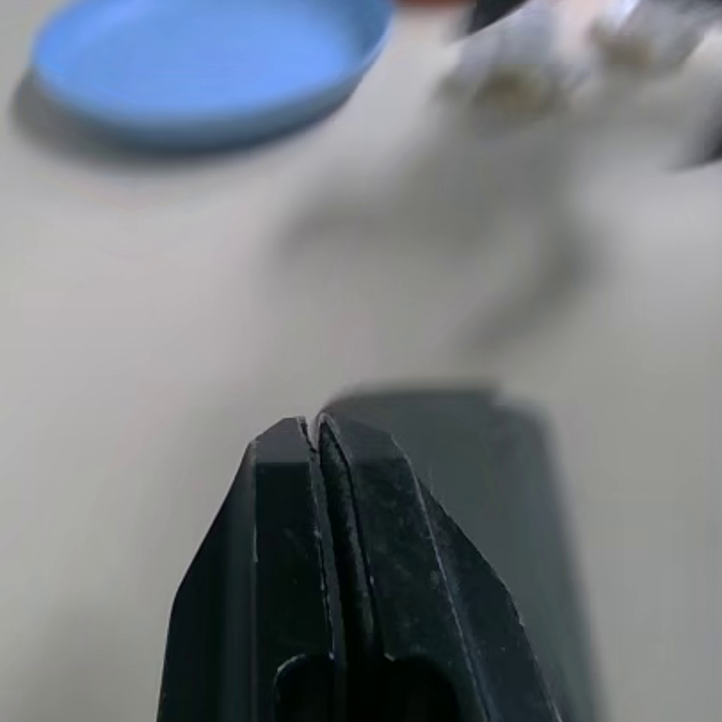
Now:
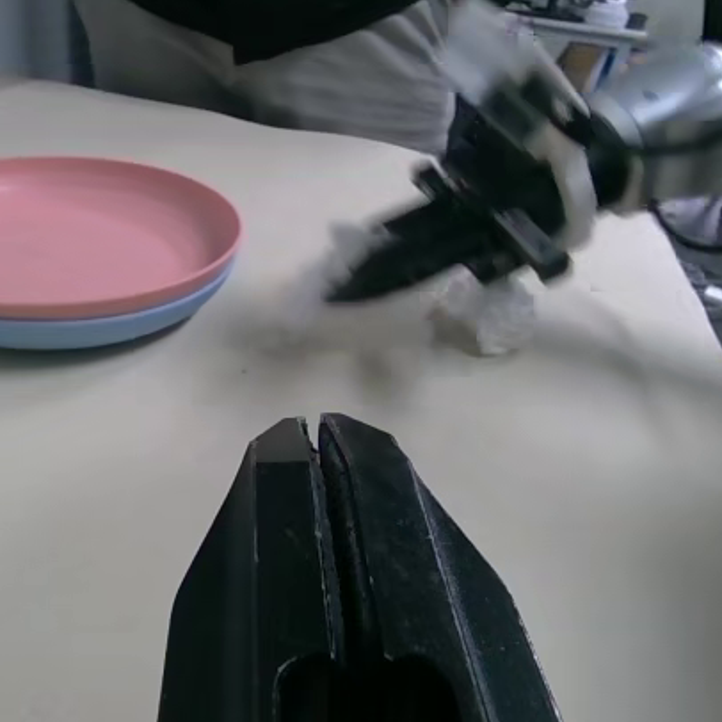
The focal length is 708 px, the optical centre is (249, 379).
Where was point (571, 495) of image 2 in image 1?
out of view
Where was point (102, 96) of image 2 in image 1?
out of view
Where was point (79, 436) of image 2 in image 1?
[269, 212]
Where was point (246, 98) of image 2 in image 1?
out of view
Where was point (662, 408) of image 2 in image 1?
out of view
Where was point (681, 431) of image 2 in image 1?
out of view
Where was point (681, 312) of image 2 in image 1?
out of view
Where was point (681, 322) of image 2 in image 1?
out of view
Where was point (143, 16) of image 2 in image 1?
out of view
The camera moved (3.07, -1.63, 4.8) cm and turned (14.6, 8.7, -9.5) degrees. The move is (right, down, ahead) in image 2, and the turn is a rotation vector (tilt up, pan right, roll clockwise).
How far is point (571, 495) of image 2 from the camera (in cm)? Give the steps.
Match in image 1: out of view, so can't triangulate
Estimated depth ≈ 27.1 cm
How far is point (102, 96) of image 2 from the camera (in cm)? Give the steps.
Match in image 1: out of view, so can't triangulate
Estimated depth ≈ 75.6 cm
